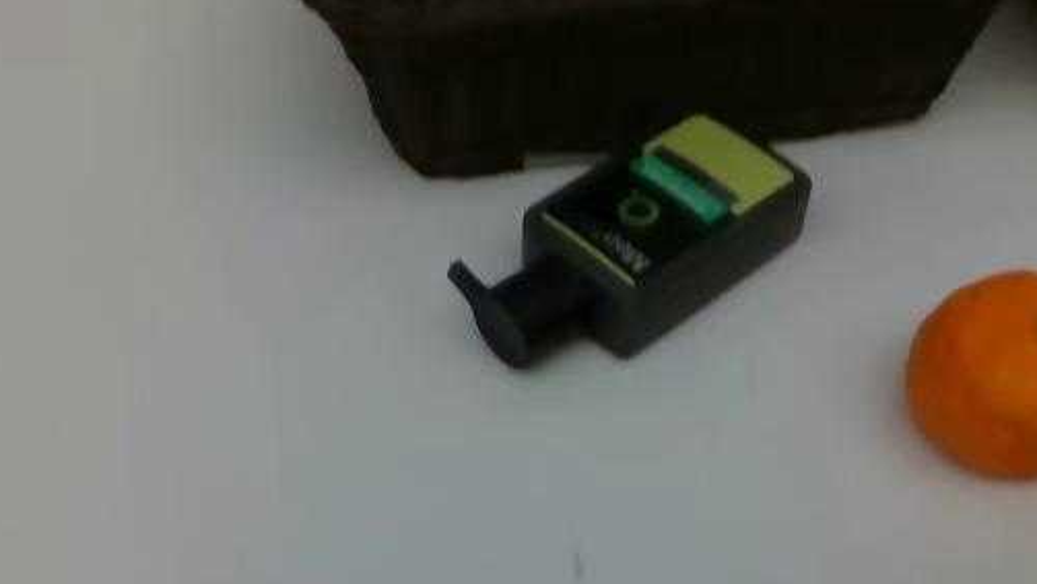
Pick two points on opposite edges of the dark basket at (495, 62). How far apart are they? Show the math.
Actual size ≈ 24.2 cm
Opposite edges: (357, 67), (955, 67)
Size in pixels = 955 - 357 = 598 px
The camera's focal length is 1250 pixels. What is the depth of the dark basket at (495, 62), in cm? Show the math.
Distance = focal length × actual size / size in pixels = 1250 × 24.2 / 598 = 50.6 cm
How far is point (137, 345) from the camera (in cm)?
47.4
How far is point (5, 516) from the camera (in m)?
0.426
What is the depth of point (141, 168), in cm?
53.6
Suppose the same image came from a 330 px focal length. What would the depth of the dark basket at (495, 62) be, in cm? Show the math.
Distance = focal length × actual size / size in pixels = 330 × 24.2 / 598 = 13.4 cm
